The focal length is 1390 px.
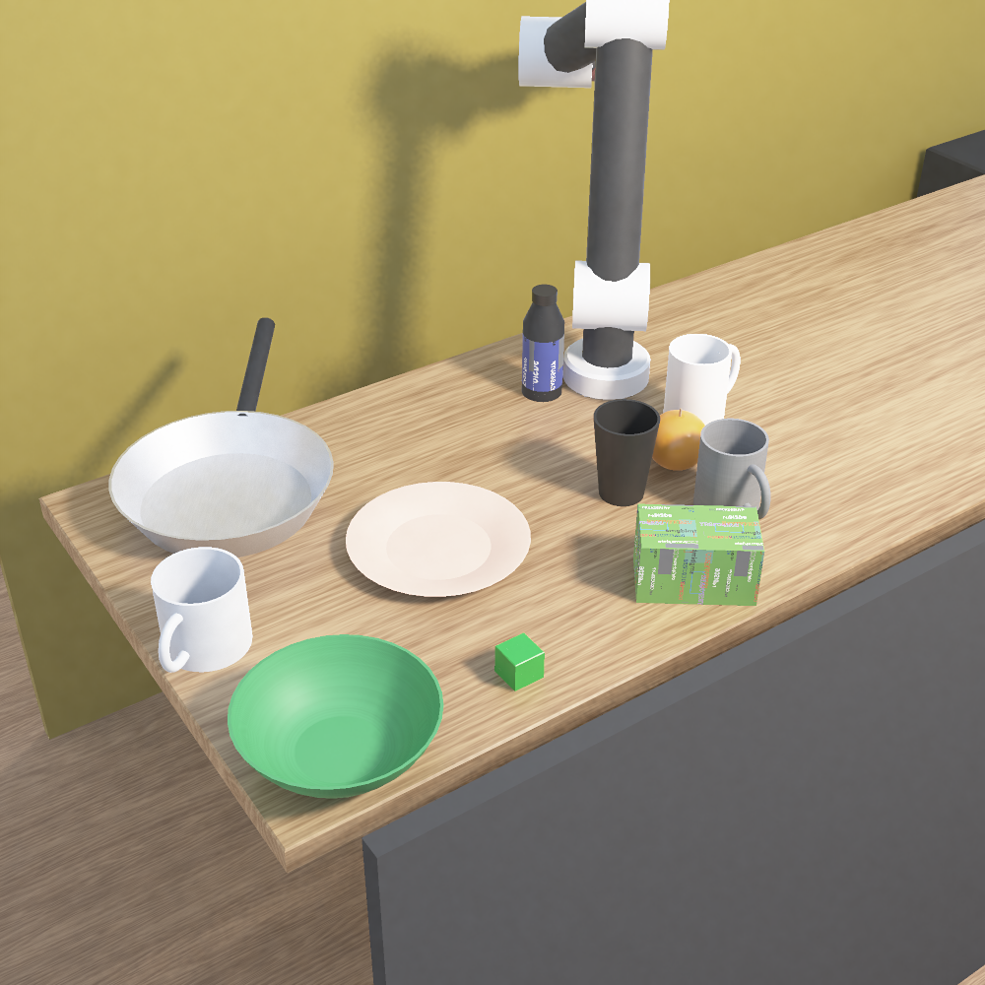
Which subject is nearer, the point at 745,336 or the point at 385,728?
the point at 385,728

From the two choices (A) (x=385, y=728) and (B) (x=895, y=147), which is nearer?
(A) (x=385, y=728)

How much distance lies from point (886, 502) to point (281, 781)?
0.762 meters

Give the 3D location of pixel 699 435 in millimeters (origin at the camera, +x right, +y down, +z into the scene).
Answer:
(231, -63, 1547)

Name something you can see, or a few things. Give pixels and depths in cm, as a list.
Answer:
- plate (437, 539): 147.3 cm

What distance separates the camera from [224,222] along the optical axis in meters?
1.801

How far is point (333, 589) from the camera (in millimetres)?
1413

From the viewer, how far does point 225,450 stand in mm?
1599

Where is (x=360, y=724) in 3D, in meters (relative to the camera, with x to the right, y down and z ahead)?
(-0.120, 0.210, 1.257)

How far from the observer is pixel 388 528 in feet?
4.870

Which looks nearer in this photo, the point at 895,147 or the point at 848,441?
the point at 848,441

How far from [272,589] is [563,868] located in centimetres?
49.6

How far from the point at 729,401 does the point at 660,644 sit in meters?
0.454

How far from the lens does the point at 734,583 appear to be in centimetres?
137.7

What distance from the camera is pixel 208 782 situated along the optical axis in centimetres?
200.5

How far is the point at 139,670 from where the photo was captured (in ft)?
6.903

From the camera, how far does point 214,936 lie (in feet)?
5.892

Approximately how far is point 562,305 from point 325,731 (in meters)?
1.137
